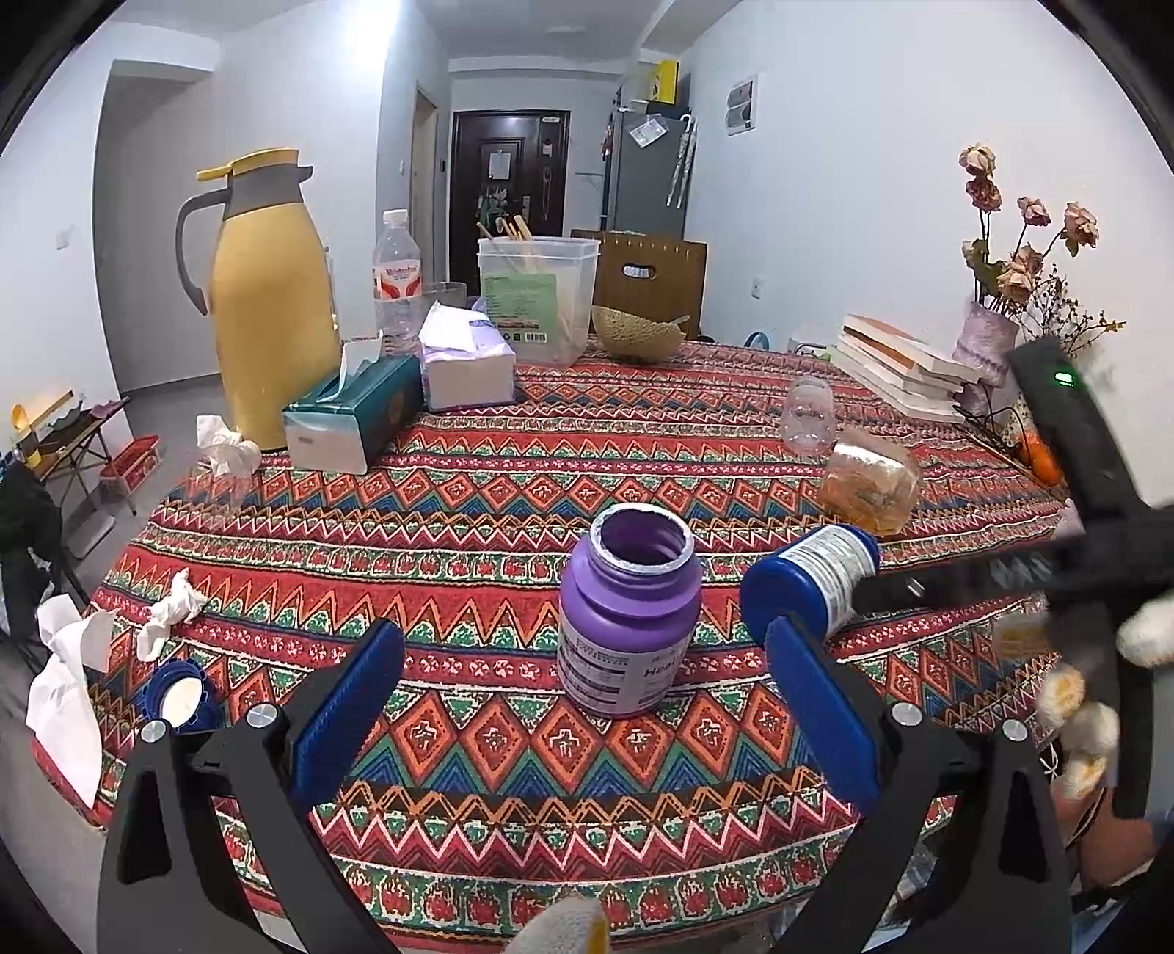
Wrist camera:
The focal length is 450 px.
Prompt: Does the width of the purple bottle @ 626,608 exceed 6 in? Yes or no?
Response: No

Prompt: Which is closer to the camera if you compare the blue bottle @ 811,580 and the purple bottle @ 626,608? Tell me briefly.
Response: Should be the purple bottle.

